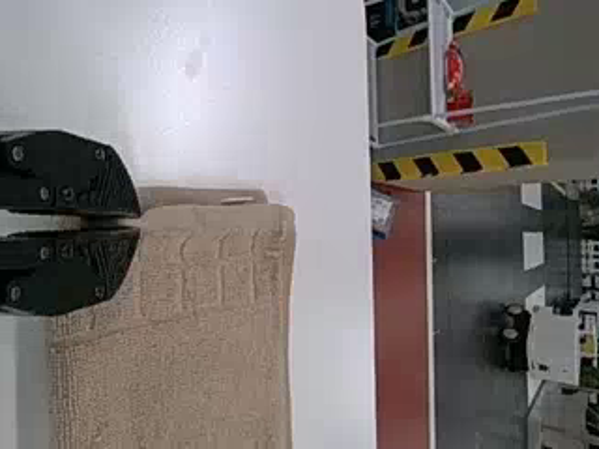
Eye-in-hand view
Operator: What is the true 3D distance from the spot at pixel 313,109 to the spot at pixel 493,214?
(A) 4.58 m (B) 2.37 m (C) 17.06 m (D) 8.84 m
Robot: (A) 4.58 m
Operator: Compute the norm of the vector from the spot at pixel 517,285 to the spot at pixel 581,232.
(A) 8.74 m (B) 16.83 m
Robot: (A) 8.74 m
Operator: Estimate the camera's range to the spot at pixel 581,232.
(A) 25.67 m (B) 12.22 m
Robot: (B) 12.22 m
